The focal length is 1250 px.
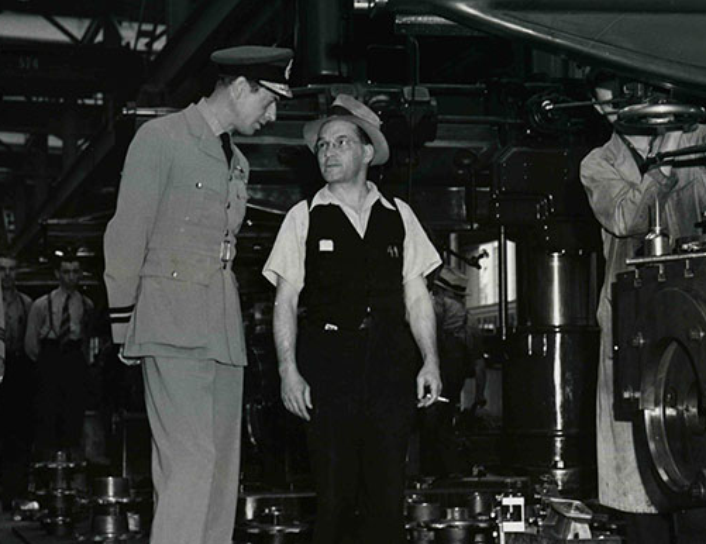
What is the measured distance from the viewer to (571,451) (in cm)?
586

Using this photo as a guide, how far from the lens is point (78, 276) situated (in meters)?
7.92

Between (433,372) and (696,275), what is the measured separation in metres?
1.26

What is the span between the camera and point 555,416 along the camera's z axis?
19.3 ft

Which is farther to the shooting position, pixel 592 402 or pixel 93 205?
pixel 93 205

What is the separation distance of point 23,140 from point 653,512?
58.0 feet

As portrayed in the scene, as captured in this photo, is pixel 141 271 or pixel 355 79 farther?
pixel 355 79

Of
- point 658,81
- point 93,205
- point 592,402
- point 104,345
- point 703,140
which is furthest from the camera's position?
point 93,205

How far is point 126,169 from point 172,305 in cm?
39

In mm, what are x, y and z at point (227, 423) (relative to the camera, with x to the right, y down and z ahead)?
(-335, 405, 3321)

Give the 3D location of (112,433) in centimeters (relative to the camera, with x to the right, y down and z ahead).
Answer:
(-170, 114, 878)

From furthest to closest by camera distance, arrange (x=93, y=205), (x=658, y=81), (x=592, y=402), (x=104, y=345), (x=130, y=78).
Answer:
(x=93, y=205) > (x=130, y=78) > (x=104, y=345) > (x=592, y=402) > (x=658, y=81)

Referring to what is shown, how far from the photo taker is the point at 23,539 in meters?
6.07

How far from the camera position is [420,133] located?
17.7 ft

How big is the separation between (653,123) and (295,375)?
4.90 feet

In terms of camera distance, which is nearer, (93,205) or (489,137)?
(489,137)

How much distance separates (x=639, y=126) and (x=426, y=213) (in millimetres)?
3936

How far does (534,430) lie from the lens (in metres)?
5.89

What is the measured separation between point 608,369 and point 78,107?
41.0ft

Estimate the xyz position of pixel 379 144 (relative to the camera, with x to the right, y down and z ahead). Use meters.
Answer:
(0.08, -0.37, 3.65)

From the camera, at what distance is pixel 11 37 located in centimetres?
1232

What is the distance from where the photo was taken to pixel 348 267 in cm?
343

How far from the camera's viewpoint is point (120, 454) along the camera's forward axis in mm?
7623
